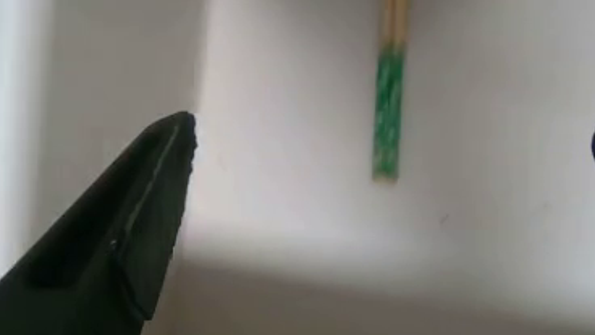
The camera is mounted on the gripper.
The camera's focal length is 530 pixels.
Seen from the camera, the point at <547, 272> lies at a depth of 294 mm.
Looking through the camera, the point at <388, 38> is about 292 mm away.
The Euclidean distance from the point at <222, 238> to the point at <265, 311> measures 51 mm.
The direct distance between the point at <388, 38> and the point at <547, 272> works out to 163 mm.
